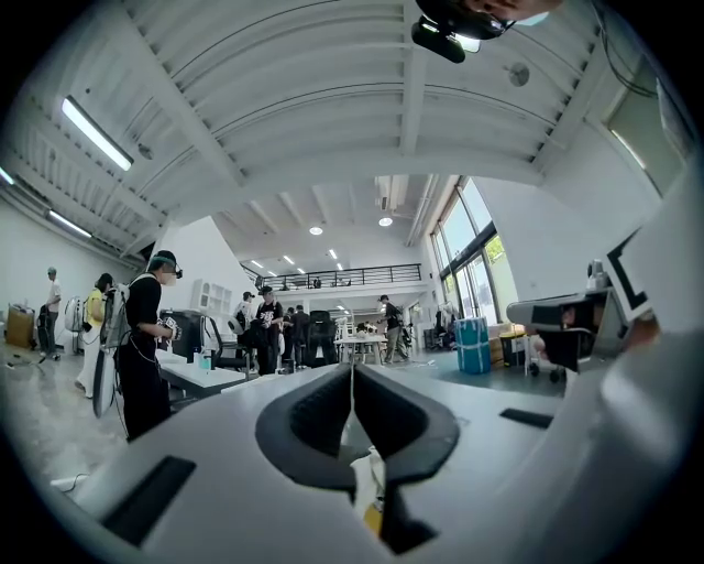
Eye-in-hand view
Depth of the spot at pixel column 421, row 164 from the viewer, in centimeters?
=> 143.4 cm
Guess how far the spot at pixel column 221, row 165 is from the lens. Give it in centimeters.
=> 132.1 cm
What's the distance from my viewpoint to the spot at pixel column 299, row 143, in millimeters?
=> 1416 mm
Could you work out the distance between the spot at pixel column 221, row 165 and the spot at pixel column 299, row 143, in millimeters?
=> 892 mm
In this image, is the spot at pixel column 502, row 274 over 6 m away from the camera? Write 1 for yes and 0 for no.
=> 0
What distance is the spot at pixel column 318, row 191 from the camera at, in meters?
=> 5.206 m
